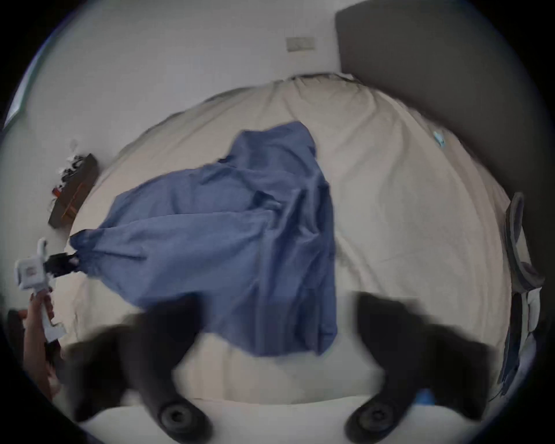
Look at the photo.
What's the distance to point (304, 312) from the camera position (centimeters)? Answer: ~15 cm
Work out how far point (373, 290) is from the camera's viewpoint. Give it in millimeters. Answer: ~141 mm
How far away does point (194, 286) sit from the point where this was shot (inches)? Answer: ~8 in
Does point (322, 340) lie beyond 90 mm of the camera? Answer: yep
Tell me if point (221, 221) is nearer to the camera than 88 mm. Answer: nope
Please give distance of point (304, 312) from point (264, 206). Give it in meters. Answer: ~0.14 m
